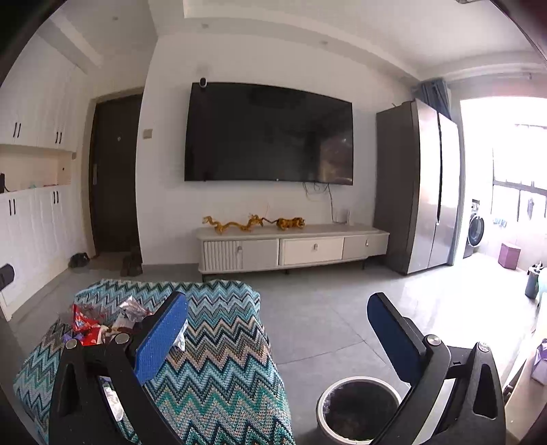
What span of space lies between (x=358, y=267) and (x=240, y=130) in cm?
172.6

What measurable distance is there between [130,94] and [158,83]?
2.627 ft

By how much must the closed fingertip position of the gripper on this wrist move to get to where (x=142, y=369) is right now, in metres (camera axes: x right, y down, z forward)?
(-0.057, 0.019, -0.070)

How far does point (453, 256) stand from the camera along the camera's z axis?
6.405ft

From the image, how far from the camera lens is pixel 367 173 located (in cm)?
209.7

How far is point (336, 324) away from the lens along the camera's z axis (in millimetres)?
1168

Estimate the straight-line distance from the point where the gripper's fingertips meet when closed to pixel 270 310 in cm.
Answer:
126.9

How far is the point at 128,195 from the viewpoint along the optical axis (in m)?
2.00

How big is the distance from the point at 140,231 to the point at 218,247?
810 millimetres

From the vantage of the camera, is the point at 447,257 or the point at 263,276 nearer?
the point at 263,276

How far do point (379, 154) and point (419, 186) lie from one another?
661mm

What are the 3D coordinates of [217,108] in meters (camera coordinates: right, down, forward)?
(-0.509, -1.050, 1.500)

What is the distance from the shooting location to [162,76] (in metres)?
1.32

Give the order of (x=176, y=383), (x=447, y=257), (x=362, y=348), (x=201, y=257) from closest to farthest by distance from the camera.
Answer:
(x=176, y=383) < (x=362, y=348) < (x=201, y=257) < (x=447, y=257)

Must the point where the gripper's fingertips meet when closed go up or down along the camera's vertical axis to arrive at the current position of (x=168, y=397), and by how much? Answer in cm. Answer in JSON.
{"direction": "down", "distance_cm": 24.4}

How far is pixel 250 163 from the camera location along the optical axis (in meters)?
1.70

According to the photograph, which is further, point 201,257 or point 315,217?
point 315,217

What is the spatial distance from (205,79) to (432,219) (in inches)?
100.46

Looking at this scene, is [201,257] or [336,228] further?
[336,228]

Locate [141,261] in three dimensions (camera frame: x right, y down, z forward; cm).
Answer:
(-131.9, 27.1, 172.2)

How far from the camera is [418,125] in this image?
4.732ft

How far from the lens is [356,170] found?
205.2 cm

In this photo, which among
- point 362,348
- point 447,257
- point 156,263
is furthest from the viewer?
point 447,257

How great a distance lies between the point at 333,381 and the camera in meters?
0.74

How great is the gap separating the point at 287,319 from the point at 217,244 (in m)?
0.75

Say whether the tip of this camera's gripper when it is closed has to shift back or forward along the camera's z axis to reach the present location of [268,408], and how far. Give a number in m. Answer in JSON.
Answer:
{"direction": "forward", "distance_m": 0.125}

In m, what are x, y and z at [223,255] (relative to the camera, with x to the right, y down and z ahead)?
(-0.413, 0.169, 1.563)
